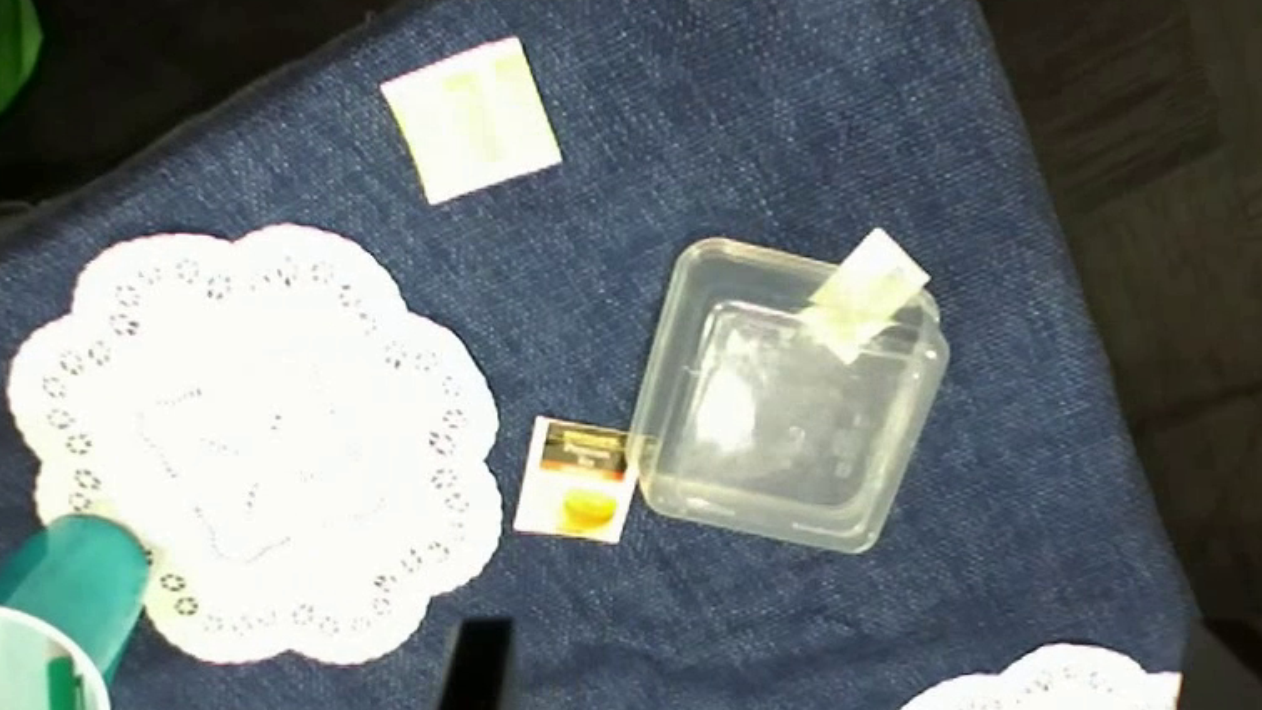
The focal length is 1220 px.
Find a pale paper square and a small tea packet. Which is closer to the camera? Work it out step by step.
Pale paper square: pixel (473, 121), depth ≈ 56.6 cm
Small tea packet: pixel (576, 481), depth ≈ 65.1 cm
Depths: 56.6 < 65.1
Closer: pale paper square
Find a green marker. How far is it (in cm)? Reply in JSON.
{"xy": [65, 702], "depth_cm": 59.9}
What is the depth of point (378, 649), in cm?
69.6
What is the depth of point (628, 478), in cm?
65.1
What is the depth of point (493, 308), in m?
0.607
